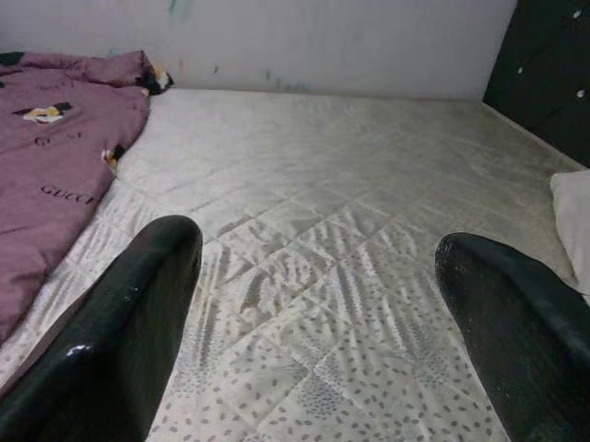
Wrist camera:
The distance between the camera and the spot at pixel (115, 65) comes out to 112 cm.
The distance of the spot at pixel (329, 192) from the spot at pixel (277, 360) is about 42 cm.
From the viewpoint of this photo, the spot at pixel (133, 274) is 7 cm away.
